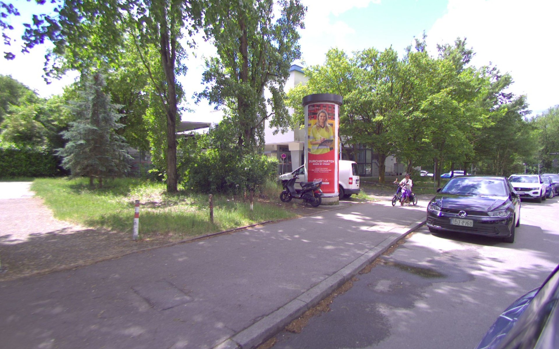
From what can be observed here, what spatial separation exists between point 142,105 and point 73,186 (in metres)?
8.05

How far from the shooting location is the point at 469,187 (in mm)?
8414

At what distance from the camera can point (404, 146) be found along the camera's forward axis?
19582 millimetres

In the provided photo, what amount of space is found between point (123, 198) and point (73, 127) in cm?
685

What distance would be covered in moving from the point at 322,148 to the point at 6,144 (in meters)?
26.3

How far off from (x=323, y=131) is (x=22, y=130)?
26.2 meters

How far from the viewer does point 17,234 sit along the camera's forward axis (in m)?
5.43

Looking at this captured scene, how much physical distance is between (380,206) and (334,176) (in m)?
2.01

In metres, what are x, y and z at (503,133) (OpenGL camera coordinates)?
(21.62, 3.83, -28.17)

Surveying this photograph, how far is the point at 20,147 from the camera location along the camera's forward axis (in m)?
22.8

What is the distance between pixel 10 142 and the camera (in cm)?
2263

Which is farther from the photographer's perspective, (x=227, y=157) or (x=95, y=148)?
(x=95, y=148)

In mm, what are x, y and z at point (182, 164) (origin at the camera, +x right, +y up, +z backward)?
(-4510, 461, -13502)

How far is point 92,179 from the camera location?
15.4 meters

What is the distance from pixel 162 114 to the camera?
1373cm

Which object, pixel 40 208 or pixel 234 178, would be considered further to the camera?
pixel 234 178

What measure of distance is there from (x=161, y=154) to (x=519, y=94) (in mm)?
29647

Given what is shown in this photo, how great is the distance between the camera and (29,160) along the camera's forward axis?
22997 millimetres

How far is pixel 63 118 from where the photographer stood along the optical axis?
22419 millimetres

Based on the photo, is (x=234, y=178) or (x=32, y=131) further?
(x=32, y=131)

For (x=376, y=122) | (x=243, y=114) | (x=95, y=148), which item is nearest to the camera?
(x=243, y=114)

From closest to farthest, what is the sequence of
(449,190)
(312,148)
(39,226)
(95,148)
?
(39,226) → (449,190) → (312,148) → (95,148)

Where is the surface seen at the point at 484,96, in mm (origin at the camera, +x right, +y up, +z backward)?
(17499, 6423, -24896)
